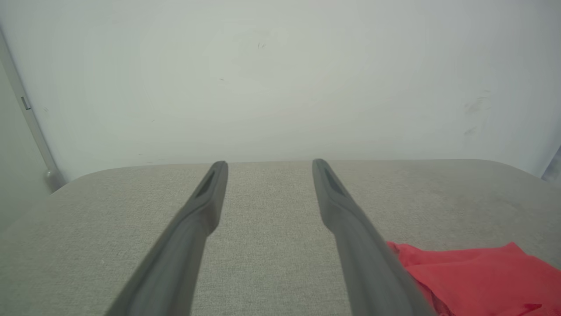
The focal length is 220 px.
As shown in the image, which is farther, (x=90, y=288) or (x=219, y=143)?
(x=219, y=143)

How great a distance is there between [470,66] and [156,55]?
93.5 centimetres

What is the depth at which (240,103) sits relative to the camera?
2.081 ft

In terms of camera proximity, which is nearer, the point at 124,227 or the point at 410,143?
the point at 124,227

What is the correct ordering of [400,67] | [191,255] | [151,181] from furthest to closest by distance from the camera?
[400,67], [151,181], [191,255]

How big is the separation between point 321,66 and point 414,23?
0.28 m

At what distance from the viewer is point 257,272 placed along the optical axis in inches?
9.45

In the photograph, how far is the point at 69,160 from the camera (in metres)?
0.66

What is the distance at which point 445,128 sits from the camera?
0.74m

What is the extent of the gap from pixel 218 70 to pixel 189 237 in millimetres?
596

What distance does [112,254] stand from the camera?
253mm

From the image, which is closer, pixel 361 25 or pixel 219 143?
pixel 361 25

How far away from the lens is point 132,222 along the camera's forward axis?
0.30 metres

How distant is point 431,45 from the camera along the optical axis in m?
0.62

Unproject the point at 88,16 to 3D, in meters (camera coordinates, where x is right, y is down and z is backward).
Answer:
(-0.474, -0.332, -0.506)

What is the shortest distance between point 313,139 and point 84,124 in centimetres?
69.4

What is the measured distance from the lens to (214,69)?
58.9cm

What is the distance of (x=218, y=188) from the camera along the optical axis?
88 millimetres

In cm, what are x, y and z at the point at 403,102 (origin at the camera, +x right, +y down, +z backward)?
(39.6, -15.4, -68.4)

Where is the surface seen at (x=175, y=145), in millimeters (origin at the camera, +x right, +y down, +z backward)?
(-325, -16, -671)

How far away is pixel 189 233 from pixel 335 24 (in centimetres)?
64.5

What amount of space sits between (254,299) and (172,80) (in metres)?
0.58

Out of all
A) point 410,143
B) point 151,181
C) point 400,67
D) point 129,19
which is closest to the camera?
point 151,181
